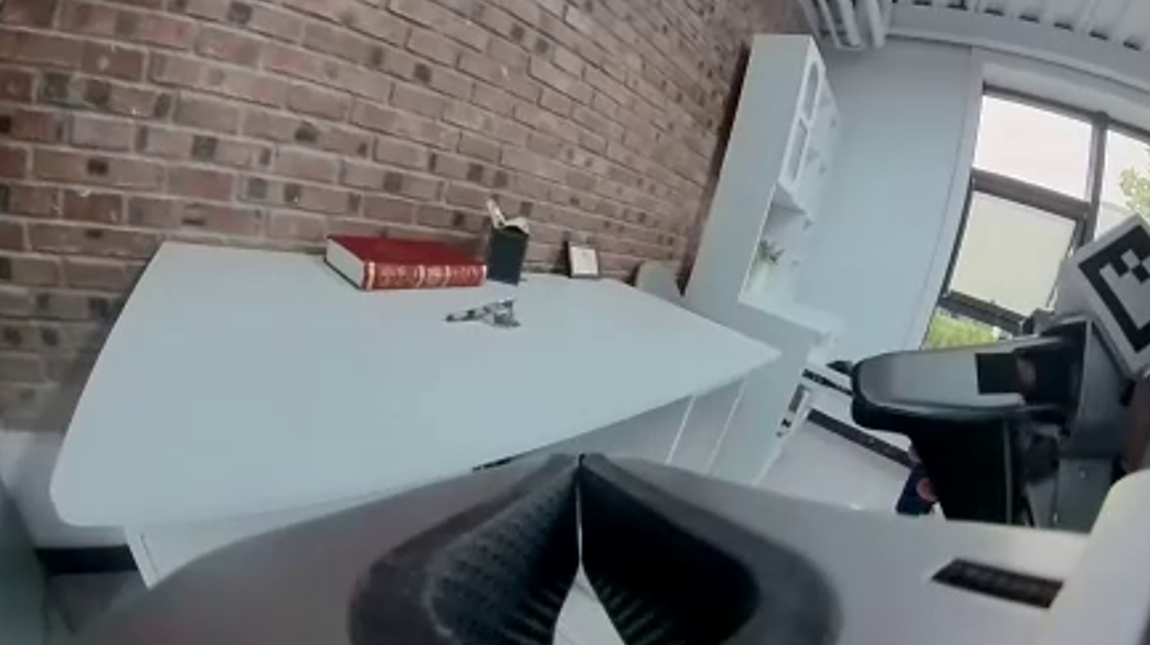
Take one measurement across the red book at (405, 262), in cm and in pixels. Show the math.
Physical size ≈ 28.7 cm
Edges: (328, 262), (482, 262)
Size in pixels = 482 − 328 = 154 px
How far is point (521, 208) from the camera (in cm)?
103.0
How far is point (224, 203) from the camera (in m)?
0.566
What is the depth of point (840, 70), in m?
2.235
